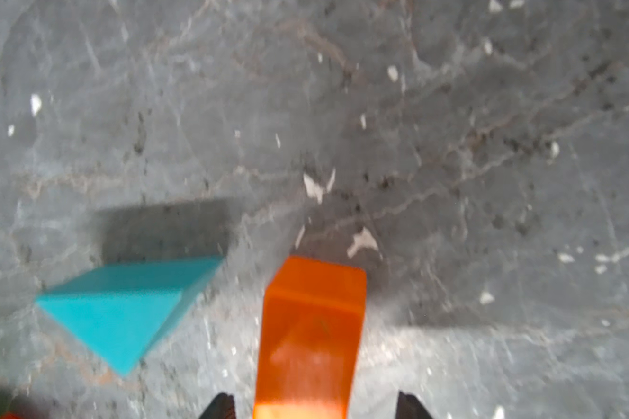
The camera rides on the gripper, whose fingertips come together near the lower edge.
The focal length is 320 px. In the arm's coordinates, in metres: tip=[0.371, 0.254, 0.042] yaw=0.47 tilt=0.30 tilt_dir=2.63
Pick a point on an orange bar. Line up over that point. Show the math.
Orange bar: at (310, 334)
Going straight down, the gripper lands at: (324, 408)
Gap right in the image ≈ -0.004 m
Gap up in the image ≈ 0.023 m
Image right, in the arm's axes = (cos(yaw), sin(yaw)) = (cos(0.47), sin(0.47)) = (0.892, 0.453)
Image up, in the arm's axes = (-sin(yaw), cos(yaw)) = (-0.453, 0.892)
Move = gap right * image right + gap up * image up = -0.004 * (0.892, 0.453) + 0.023 * (-0.453, 0.892) = (-0.014, 0.019) m
Target = tip + move = (0.371, 0.254) + (-0.014, 0.019) = (0.357, 0.273) m
Length of the move = sqrt((-0.014)^2 + 0.019^2) = 0.024 m
Already lined up (within 0.02 m)? 0.024 >= 0.02, so no
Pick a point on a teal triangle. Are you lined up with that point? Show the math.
Teal triangle: at (127, 305)
Going straight down, the gripper lands at: (324, 408)
Gap right in the image ≈ -0.062 m
Gap up in the image ≈ 0.027 m
Image right, in the arm's axes = (cos(yaw), sin(yaw)) = (cos(0.47), sin(0.47)) = (0.892, 0.453)
Image up, in the arm's axes = (-sin(yaw), cos(yaw)) = (-0.453, 0.892)
Move = gap right * image right + gap up * image up = -0.062 * (0.892, 0.453) + 0.027 * (-0.453, 0.892) = (-0.068, -0.004) m
Target = tip + move = (0.371, 0.254) + (-0.068, -0.004) = (0.303, 0.250) m
Length of the move = sqrt((-0.068)^2 + (-0.004)^2) = 0.068 m
Lined up (within 0.02 m)? 0.068 >= 0.02, so no
